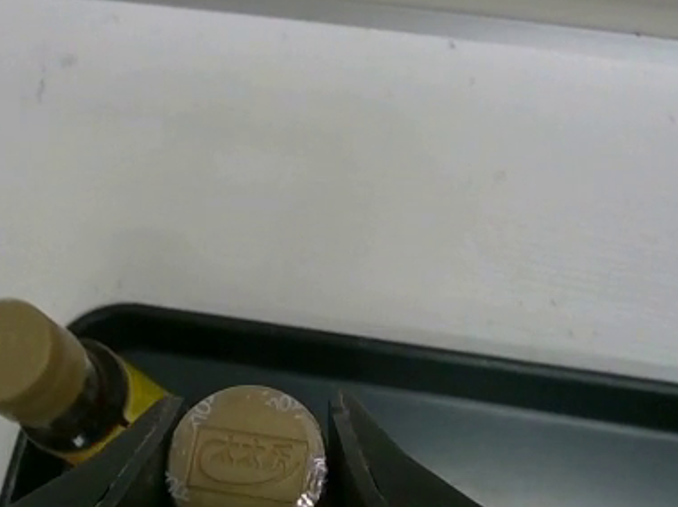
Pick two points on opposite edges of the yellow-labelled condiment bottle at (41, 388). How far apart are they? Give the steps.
Physical size ~ 2.7 cm
Edge pixels: (17, 422), (77, 339)
Apparent size = sqrt((77 - 17)**2 + (422 - 339)**2) = 102 px
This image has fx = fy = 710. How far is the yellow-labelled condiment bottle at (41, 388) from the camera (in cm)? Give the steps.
Depth = focal length * physical size / apparent size = 710 * 2.7 / 102 = 18.8 cm
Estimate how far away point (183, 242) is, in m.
0.355
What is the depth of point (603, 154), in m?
0.349
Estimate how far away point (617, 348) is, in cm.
31.6
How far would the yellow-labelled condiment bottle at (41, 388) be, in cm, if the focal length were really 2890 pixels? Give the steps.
Depth = focal length * physical size / apparent size = 2890 * 2.7 / 102 = 76.5 cm
